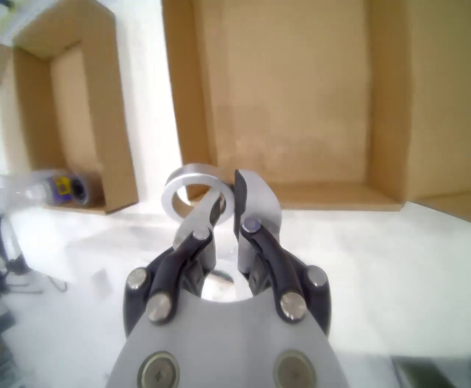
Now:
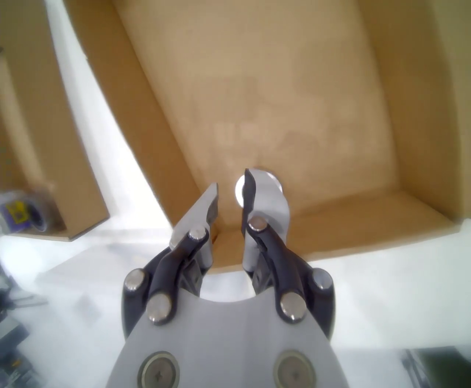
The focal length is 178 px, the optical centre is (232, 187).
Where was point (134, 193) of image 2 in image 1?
[164, 182]
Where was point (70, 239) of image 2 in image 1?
[106, 213]
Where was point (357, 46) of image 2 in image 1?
[357, 82]
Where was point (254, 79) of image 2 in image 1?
[277, 100]
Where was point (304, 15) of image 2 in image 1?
[319, 57]
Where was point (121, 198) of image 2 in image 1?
[152, 186]
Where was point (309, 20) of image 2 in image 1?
[322, 61]
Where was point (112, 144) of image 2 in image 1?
[154, 140]
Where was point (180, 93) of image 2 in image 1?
[217, 105]
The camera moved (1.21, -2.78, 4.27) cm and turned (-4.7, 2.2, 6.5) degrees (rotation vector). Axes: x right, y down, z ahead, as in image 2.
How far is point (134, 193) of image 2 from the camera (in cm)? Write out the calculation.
Match in image 1: (164, 182)
Lens distortion: small
Corrected for the turn = (164, 182) rotated by (4.7, -2.2, -6.5) degrees = (155, 175)
Parallax in x = 155 − 134 = 21 px
Pixels from centre = 155 − 232 = -77 px
Depth = (focal length × move right − pixels from centre × move ahead) / parallax = (178 × 1.21 − (-77) × 4.27) / 21 = (215.38 − (-328.79)) / 21 = 544.17 / 21 = 25.9 cm
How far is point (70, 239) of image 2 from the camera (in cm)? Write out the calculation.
Match in image 1: (106, 213)
Lens distortion: too large to triangulate
Estimated depth ≈ 22.0 cm
